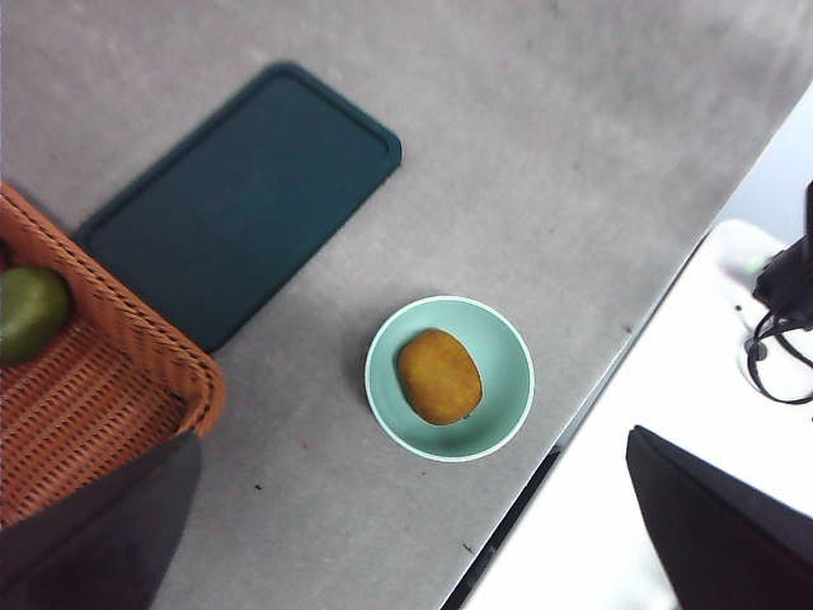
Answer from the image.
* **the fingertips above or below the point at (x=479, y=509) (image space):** above
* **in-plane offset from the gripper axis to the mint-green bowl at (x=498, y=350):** 62 mm right, then 114 mm down
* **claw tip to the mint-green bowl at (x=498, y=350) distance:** 322 mm
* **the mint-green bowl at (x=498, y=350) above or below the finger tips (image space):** above
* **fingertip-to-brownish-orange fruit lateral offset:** 15 mm right
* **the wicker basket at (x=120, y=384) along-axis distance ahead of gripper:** 283 mm
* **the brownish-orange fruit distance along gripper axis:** 270 mm
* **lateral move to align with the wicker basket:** 224 mm left
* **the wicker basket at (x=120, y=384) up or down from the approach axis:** down
